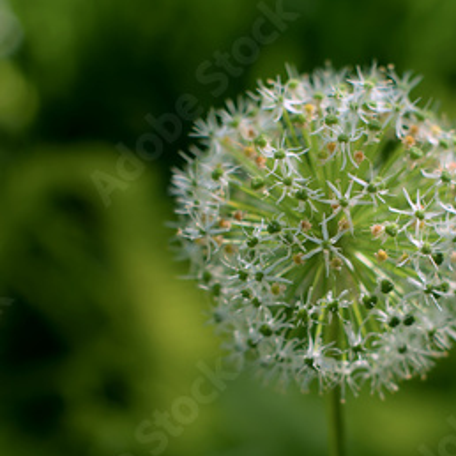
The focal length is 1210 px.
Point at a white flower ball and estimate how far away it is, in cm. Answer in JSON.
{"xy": [336, 227], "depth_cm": 28.7}
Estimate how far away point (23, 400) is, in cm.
42.7
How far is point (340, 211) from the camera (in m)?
0.283
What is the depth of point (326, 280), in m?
0.292
